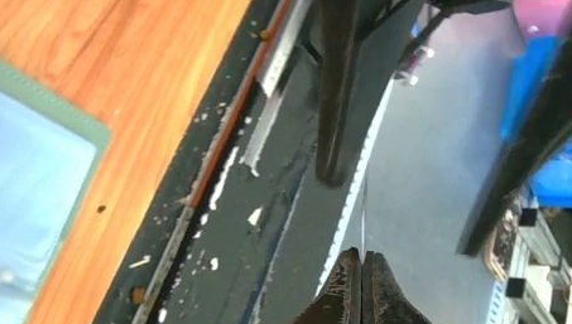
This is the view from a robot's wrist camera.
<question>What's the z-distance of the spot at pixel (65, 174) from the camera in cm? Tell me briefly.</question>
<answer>From where the picture was taken, the spot at pixel (65, 174) is about 26.1 cm away.</answer>
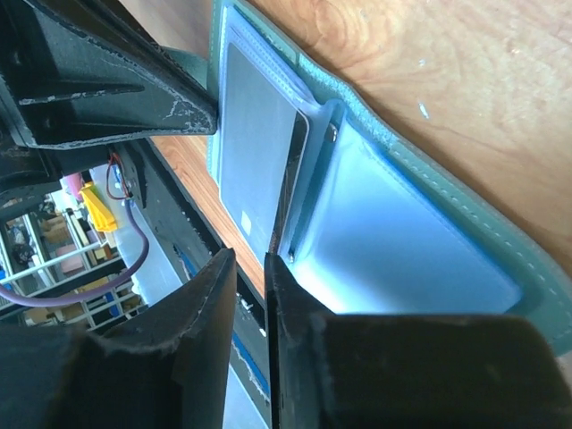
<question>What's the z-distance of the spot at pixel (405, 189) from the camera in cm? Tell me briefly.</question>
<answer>From where the picture was taken, the spot at pixel (405, 189) is about 10.4 cm away.</answer>
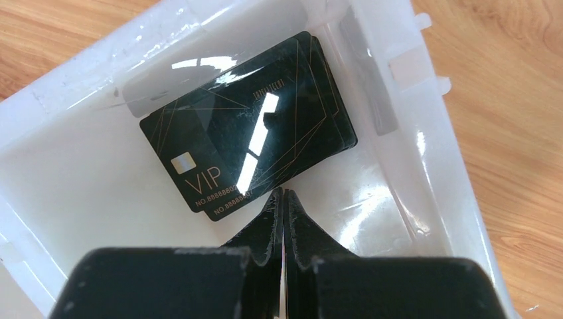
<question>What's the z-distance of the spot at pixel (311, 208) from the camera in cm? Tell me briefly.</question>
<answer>From where the picture was taken, the spot at pixel (311, 208) is about 15.3 cm away.</answer>
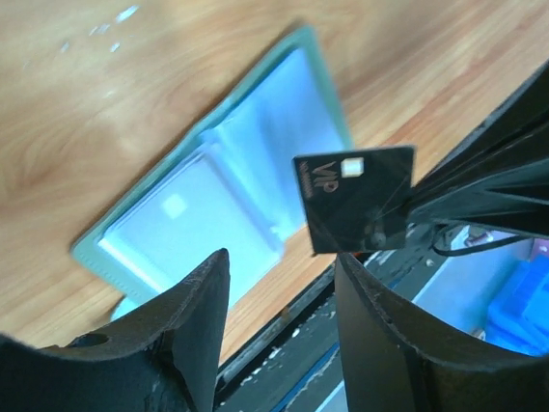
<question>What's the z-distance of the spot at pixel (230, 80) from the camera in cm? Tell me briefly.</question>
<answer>From where the picture was taken, the spot at pixel (230, 80) is about 20.3 cm away.</answer>
